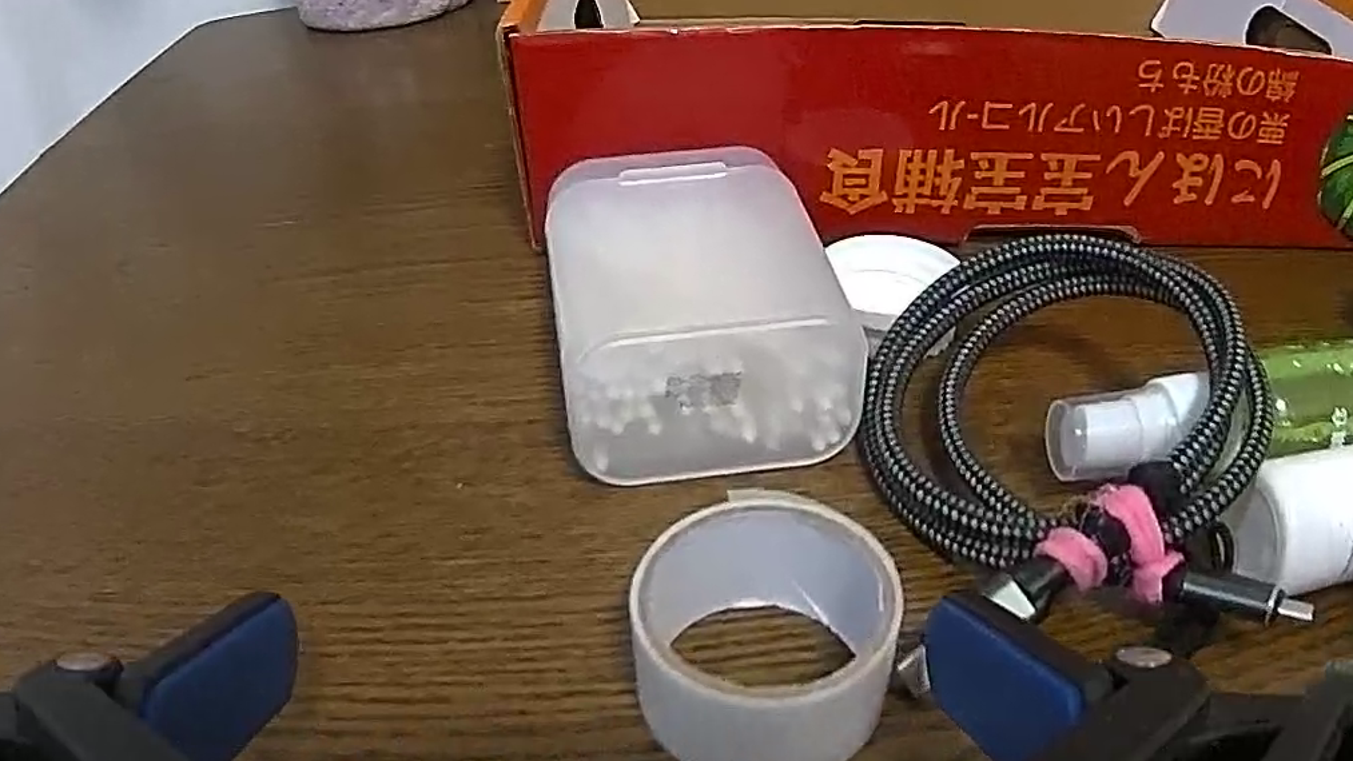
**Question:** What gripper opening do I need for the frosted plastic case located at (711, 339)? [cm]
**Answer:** 6.3

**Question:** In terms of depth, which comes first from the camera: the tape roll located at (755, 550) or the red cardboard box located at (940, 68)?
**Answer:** tape roll

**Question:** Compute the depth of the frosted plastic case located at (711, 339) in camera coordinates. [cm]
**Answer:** 20.5

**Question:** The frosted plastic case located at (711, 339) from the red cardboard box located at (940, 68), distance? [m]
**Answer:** 0.119

